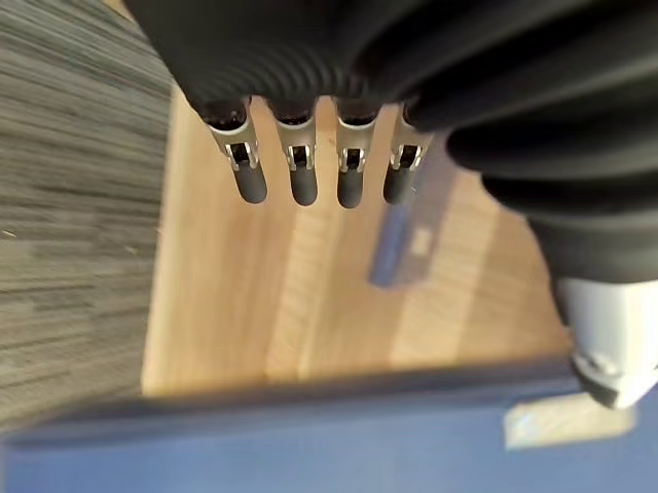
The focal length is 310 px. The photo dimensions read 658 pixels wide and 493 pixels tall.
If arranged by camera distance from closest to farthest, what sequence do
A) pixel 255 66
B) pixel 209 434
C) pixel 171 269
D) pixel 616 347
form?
1. pixel 255 66
2. pixel 616 347
3. pixel 209 434
4. pixel 171 269

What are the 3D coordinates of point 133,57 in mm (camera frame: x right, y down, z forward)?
(-385, -375, 586)

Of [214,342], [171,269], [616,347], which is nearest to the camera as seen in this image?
[616,347]

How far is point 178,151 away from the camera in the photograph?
63.6 centimetres

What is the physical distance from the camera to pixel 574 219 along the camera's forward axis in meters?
0.071

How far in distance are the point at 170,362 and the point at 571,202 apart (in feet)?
2.521

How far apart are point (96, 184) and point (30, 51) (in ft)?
0.716

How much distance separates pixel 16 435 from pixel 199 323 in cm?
55.9

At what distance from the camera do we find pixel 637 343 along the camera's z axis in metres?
0.087

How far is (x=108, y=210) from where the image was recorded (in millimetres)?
624

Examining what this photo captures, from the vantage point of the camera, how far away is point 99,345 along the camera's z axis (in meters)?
0.679

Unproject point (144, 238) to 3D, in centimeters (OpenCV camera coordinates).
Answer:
(-43.0, -3.9, 69.4)

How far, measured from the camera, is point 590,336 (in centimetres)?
9.3

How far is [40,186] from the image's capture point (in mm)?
531

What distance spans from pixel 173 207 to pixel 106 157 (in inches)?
5.62

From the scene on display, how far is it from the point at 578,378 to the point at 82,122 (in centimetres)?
75.1

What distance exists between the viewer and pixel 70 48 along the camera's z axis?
1.675ft

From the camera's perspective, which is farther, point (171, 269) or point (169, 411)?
point (171, 269)

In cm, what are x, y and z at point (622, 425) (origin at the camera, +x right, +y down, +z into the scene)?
(14.0, 8.4, 15.3)

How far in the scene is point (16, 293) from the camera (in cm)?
54.2

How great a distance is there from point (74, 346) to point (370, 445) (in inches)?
29.50

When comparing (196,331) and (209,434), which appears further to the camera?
(196,331)

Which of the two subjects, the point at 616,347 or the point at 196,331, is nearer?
the point at 616,347
